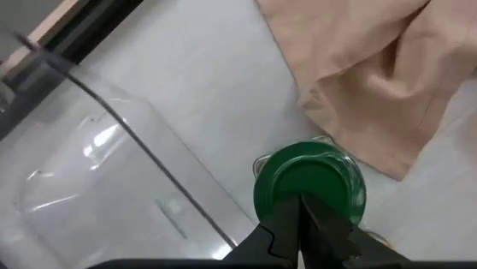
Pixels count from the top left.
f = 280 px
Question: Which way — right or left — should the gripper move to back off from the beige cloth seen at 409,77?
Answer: left

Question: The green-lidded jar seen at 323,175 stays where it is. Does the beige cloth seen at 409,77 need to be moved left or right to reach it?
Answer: left

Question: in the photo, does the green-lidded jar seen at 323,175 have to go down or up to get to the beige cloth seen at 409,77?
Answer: up

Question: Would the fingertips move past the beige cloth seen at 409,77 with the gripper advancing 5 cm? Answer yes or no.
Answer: no

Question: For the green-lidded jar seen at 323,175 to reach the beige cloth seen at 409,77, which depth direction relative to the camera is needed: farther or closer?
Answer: farther

